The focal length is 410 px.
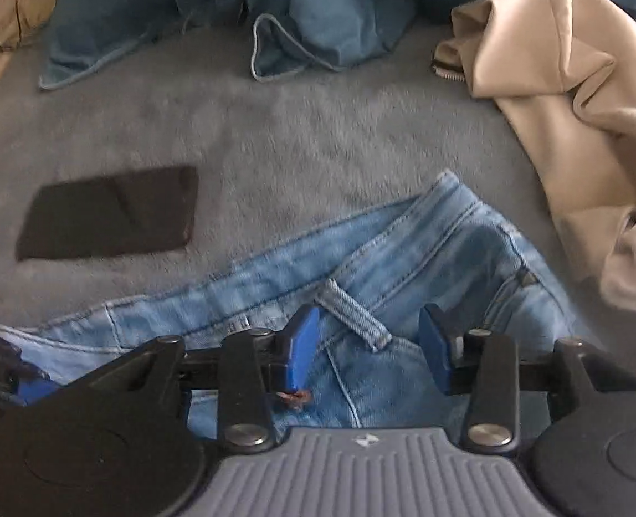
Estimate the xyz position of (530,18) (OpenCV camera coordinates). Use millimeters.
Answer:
(192, -224, 299)

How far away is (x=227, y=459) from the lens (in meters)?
0.06

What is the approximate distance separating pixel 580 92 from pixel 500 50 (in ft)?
0.28

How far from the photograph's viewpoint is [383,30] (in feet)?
1.35

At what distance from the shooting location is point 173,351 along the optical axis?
0.09 meters

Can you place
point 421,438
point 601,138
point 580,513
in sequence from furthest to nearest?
point 601,138 > point 421,438 > point 580,513

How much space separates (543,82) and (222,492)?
38.5 cm

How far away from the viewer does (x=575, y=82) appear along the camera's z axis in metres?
0.30

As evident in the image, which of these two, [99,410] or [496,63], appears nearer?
[99,410]

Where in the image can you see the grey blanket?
[304, 133]

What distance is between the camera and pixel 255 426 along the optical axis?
65mm

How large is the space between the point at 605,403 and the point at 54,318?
1.180 ft

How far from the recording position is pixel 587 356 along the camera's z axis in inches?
3.10

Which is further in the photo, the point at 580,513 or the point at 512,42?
the point at 512,42

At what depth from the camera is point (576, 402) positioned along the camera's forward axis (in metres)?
0.06

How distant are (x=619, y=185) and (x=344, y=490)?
1.083ft

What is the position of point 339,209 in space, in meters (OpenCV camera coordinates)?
(0.017, -0.039, 0.329)

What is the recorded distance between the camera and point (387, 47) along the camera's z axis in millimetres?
418
